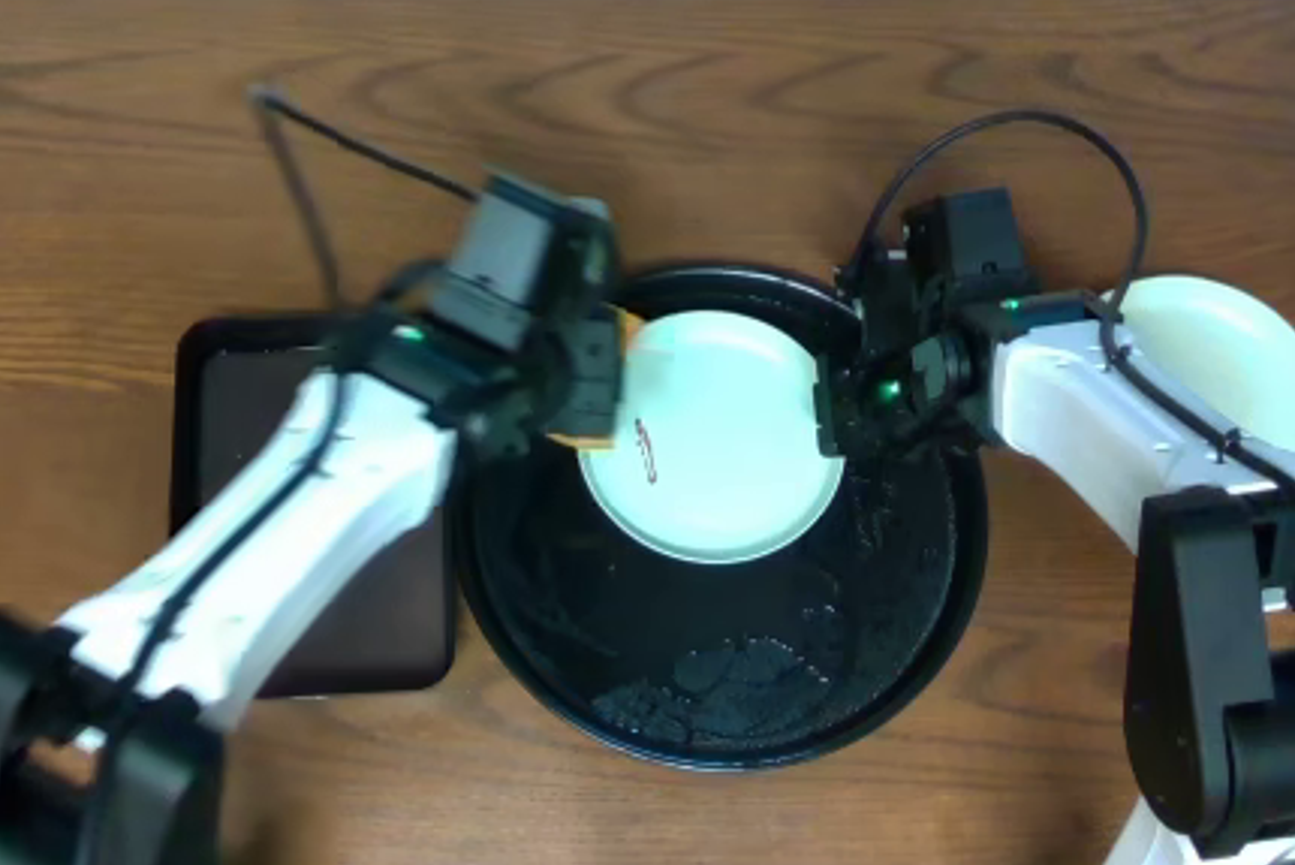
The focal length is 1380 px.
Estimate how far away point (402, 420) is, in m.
0.56
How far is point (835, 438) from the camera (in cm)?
84.4
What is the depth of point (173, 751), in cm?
42.6
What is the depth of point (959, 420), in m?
0.78
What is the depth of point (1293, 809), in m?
0.49
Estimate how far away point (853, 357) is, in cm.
85.3
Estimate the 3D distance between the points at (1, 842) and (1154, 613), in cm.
41.2
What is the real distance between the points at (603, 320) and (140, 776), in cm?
39.4
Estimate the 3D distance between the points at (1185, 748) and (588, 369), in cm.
36.0
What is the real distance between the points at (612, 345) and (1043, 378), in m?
0.22
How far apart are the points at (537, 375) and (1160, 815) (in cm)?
33.9
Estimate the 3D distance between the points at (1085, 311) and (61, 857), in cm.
52.2
